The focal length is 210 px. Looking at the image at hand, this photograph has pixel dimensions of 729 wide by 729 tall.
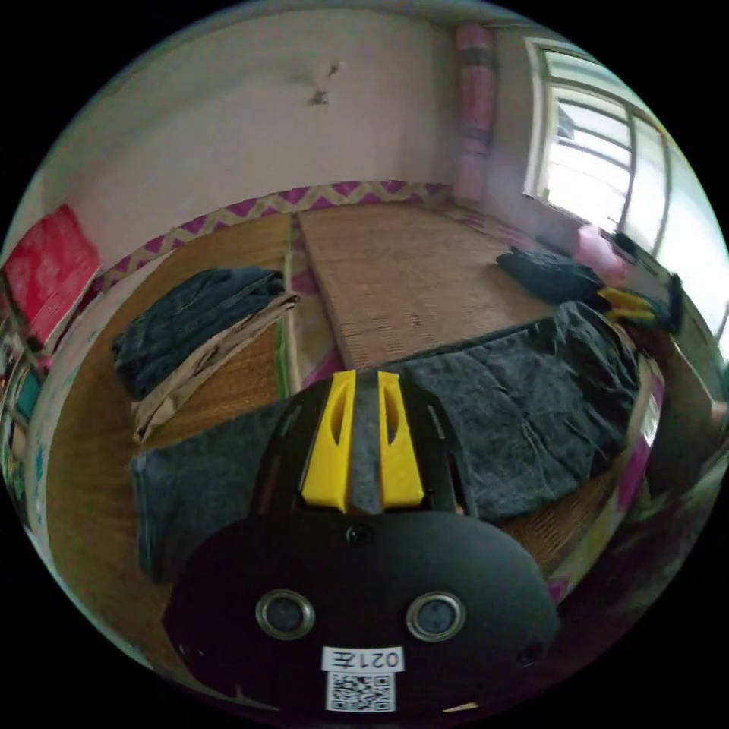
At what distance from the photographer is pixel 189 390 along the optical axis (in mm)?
292

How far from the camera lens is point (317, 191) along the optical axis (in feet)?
4.336

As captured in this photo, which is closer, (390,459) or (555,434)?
(390,459)

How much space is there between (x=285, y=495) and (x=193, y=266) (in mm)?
1202

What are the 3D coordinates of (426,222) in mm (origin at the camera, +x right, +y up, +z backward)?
(338, 866, -1045)

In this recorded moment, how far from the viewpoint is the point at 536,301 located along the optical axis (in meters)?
0.514

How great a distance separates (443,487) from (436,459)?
0.46 inches

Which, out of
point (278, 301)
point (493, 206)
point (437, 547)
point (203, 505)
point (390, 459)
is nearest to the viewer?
point (437, 547)

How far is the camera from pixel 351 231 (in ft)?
2.836

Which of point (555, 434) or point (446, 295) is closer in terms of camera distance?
point (555, 434)

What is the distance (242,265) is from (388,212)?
3.463 feet

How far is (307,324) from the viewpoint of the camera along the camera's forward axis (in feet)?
1.432

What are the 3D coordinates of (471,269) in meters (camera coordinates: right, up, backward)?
(0.343, 0.341, -0.622)

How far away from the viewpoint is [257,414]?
0.277m

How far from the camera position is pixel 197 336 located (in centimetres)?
31.8

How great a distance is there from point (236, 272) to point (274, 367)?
11.48 inches

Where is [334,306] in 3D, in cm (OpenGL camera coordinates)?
(-7.3, 14.3, -45.6)

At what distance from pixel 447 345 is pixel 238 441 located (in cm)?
36.8

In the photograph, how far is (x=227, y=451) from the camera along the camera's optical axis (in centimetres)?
24.3

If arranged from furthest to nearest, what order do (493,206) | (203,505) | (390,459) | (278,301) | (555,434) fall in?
(493,206)
(278,301)
(555,434)
(203,505)
(390,459)

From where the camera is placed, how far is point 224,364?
0.336 m

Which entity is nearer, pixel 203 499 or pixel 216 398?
pixel 203 499

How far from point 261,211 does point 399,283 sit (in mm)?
1557
